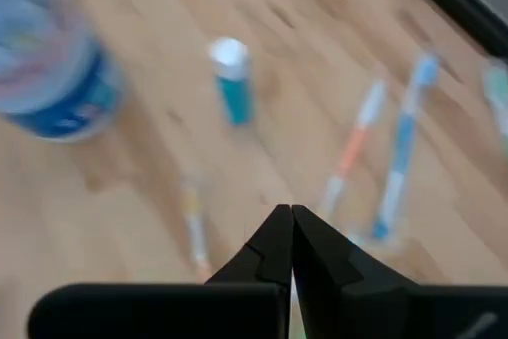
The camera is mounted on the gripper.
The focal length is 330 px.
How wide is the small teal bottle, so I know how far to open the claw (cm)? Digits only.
2.6
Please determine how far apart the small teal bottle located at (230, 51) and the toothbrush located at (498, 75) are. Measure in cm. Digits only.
27.1
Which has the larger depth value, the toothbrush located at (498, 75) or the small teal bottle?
toothbrush
